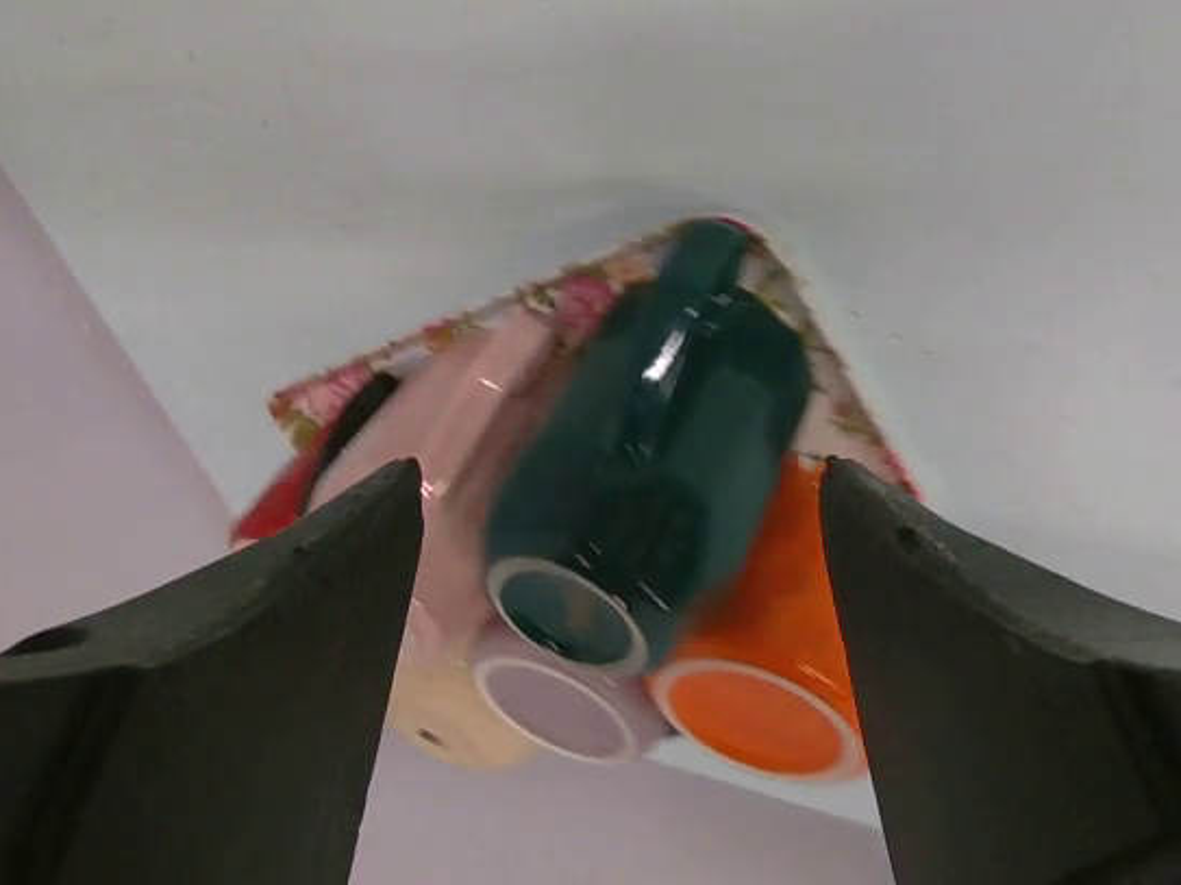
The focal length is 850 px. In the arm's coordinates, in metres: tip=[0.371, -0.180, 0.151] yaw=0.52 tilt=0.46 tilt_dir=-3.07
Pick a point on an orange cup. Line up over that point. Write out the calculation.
Orange cup: pixel (757, 683)
Spot straight below the gripper: (815, 161)
Error right in the picture ~ 0.020 m (measured in the arm's xy plane; from this camera angle, the point appears left of the landing spot)
Error up in the picture ~ -0.136 m
Picture right, in the arm's axes = (cos(yaw), sin(yaw)) = (cos(0.52), sin(0.52)) = (0.868, 0.497)
Picture up, in the arm's axes = (-sin(yaw), cos(yaw)) = (-0.497, 0.868)
Move = error right * picture right + error up * picture up = 0.020 * (0.868, 0.497) + (-0.136) * (-0.497, 0.868) = (0.085, -0.108) m
New position = tip + move = (0.371, -0.180) + (0.085, -0.108) = (0.456, -0.288) m
Length of the move = sqrt(0.085**2 + (-0.108)**2) = 0.137 m
Lined up before the move (within 0.02 m)? 0.137 >= 0.02, so no
